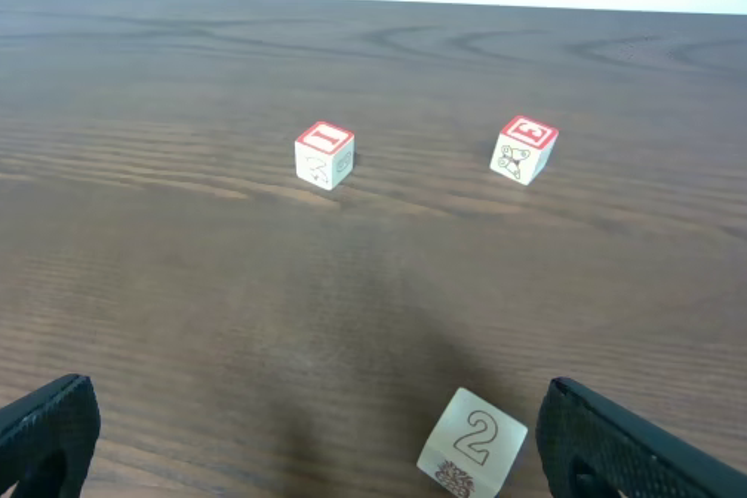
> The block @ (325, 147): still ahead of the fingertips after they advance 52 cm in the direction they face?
No
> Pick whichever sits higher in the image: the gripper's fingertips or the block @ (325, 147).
The block @ (325, 147)
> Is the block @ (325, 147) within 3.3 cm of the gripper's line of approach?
Yes
